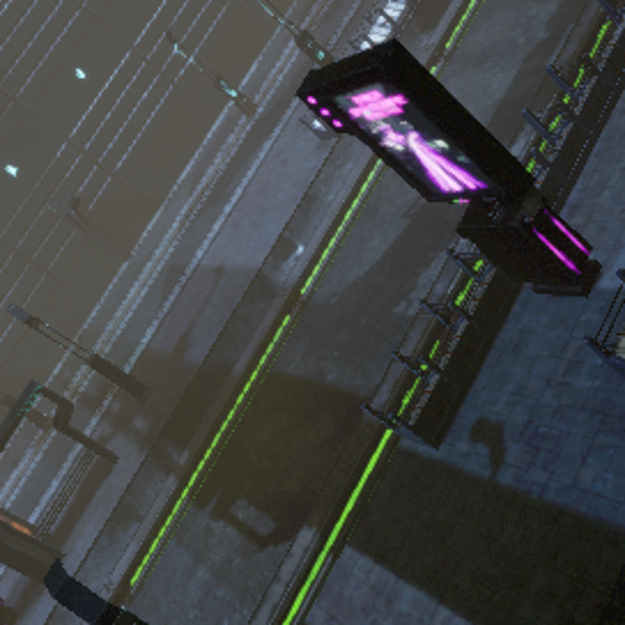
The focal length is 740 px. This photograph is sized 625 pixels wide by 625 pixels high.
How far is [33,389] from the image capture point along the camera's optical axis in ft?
73.6

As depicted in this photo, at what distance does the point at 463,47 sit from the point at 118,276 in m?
19.7

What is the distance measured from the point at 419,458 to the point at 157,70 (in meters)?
29.2

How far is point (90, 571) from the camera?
22.1m

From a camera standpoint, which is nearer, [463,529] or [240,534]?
[463,529]

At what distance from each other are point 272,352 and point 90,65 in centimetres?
2102

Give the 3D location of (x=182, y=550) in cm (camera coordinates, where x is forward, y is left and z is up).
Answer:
(2061, 374, -658)

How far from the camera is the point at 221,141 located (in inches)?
1422

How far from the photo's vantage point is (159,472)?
2288cm

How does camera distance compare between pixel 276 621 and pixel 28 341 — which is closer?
pixel 276 621

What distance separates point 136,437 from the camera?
79.2 ft

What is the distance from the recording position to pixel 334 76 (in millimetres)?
11611

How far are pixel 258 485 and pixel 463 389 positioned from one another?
7.33m

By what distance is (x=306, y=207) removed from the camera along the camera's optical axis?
25.3 m

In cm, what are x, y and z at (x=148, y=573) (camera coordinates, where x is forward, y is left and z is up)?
(2107, 483, -743)

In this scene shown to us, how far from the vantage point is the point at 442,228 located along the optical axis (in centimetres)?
2037

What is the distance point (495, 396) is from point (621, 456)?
8.91ft

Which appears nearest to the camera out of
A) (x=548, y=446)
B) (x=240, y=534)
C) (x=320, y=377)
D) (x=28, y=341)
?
(x=548, y=446)

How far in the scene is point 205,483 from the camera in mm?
21684

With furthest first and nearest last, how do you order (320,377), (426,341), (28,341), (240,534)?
(28,341) → (320,377) → (240,534) → (426,341)

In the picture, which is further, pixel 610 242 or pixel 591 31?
pixel 591 31

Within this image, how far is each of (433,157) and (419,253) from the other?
26.6 ft

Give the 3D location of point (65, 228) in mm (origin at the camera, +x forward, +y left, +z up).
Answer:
(34975, 12404, 4204)
